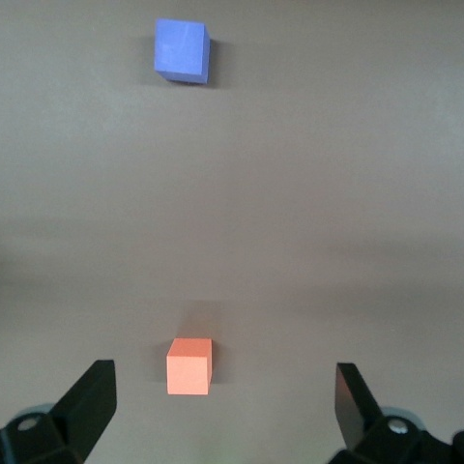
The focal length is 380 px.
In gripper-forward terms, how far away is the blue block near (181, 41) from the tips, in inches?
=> 12.7
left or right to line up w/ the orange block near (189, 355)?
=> left
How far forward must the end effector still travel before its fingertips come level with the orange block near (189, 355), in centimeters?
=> 37.9
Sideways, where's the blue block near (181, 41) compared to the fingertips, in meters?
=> left by 0.075
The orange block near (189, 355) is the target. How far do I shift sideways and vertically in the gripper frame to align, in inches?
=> left by 3.2, down by 6.6
